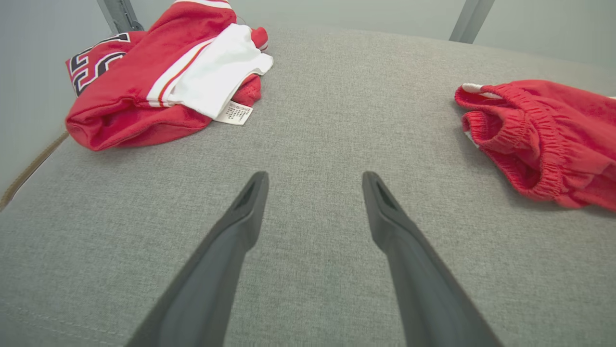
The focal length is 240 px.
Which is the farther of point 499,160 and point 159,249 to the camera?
point 499,160

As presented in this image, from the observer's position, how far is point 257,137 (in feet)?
0.708

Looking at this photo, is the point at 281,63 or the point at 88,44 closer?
the point at 281,63

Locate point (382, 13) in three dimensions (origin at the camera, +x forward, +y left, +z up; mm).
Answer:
(638, -207, 421)

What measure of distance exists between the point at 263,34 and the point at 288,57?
1.62 inches

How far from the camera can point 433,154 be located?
210mm

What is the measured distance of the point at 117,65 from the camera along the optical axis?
21.7 centimetres

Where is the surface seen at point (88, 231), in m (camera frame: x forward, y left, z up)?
(0.164, 0.160, -0.048)

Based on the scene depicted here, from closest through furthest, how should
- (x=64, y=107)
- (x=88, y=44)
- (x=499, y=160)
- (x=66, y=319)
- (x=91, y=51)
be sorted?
(x=66, y=319), (x=499, y=160), (x=91, y=51), (x=64, y=107), (x=88, y=44)

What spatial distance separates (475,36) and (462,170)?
2.257 ft

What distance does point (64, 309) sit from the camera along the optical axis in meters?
0.143

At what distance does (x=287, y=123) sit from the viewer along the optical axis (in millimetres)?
228

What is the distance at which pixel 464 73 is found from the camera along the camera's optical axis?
0.989 feet

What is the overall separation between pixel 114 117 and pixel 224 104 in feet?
0.302

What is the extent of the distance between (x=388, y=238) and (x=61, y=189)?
0.254 m

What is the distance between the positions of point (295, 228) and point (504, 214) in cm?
16.3

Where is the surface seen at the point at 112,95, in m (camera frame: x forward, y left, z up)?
(0.190, 0.163, 0.058)

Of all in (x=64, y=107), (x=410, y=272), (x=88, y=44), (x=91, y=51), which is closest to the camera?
(x=410, y=272)

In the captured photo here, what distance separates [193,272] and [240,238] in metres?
0.017

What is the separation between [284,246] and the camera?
0.163m

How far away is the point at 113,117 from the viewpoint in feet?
0.634

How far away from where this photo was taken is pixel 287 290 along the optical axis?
150mm

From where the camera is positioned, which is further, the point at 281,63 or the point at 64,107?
the point at 64,107
